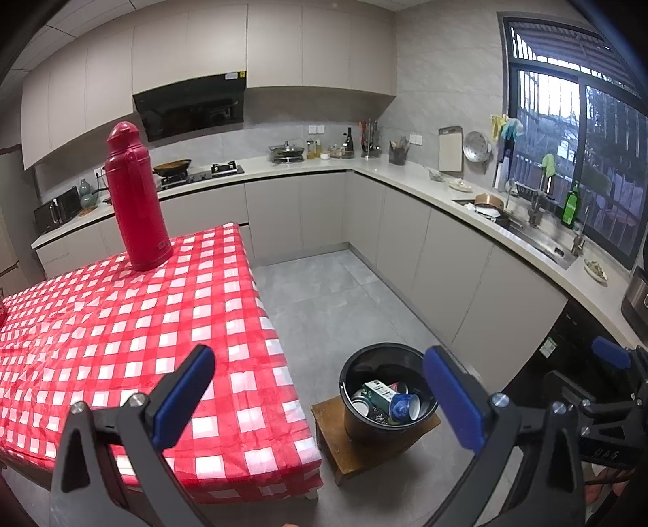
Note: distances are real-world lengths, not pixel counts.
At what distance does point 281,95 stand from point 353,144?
0.91 meters

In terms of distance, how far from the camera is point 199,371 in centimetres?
9.4

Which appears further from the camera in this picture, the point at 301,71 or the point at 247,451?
the point at 301,71

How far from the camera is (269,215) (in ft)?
6.20

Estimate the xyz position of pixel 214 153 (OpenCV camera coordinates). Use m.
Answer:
(-0.929, -1.117, 1.906)

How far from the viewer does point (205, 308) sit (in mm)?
427

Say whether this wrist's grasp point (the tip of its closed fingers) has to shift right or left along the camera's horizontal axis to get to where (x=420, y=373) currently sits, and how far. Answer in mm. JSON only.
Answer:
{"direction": "right", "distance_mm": 274}

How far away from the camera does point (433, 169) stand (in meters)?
1.72

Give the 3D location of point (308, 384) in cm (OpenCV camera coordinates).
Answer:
(-4.5, 56.7, 121.7)

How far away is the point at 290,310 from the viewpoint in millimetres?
1684

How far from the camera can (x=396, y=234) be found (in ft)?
5.21

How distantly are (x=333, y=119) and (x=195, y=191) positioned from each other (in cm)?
150.4

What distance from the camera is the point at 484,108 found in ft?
3.53

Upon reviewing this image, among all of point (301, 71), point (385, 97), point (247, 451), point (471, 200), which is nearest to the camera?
point (247, 451)

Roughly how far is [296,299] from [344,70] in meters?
1.96

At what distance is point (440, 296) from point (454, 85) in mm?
1556

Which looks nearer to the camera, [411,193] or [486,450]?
[486,450]

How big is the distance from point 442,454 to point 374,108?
9.570ft

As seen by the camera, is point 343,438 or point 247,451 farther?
point 343,438

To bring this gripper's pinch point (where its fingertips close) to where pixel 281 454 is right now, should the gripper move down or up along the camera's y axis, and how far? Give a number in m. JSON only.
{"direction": "down", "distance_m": 0.165}

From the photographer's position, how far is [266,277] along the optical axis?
2.00m

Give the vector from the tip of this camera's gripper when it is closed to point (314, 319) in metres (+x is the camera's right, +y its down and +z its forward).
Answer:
(-0.011, 0.247, 1.481)

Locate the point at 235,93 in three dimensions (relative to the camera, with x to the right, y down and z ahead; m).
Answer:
(-0.641, -1.455, 1.493)

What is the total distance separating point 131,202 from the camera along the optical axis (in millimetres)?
438

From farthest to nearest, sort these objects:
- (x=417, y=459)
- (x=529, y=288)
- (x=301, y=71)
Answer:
(x=301, y=71), (x=417, y=459), (x=529, y=288)

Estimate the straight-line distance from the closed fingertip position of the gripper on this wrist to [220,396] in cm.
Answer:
23.4

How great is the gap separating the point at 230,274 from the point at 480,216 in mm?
1132
